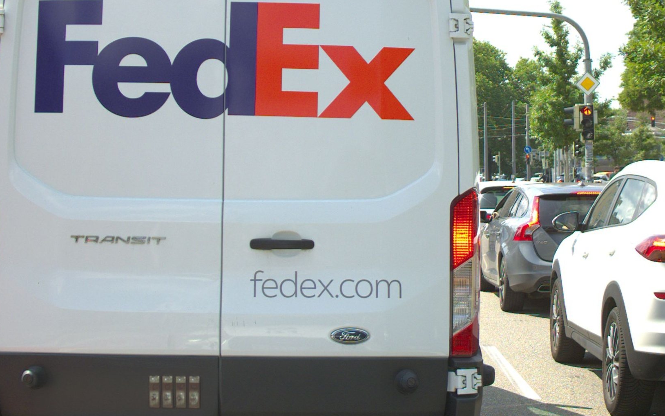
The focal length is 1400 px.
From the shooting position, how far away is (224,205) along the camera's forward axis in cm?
516

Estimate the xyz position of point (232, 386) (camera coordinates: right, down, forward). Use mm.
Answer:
(-358, 637, 5034)

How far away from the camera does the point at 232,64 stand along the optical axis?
205 inches

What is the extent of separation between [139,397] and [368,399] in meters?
0.85

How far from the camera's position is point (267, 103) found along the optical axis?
519 cm

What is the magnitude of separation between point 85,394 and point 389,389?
1119mm

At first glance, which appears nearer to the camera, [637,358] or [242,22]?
[242,22]

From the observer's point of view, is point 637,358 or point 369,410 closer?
point 369,410

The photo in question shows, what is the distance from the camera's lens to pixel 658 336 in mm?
8251

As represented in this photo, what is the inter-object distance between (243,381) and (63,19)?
1.51 metres

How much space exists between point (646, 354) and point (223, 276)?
152 inches

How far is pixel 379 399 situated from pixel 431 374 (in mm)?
216

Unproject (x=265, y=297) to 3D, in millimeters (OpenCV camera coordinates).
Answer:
(-248, 327, 5165)

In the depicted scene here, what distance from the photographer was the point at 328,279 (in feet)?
16.8

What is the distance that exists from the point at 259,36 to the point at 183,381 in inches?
50.9

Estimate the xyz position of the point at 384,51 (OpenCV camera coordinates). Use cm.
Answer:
(19, -58, 521)

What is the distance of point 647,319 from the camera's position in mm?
8325

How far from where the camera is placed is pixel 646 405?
28.0 ft

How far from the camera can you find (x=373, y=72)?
5.19 meters

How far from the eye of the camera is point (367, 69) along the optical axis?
5.25 m
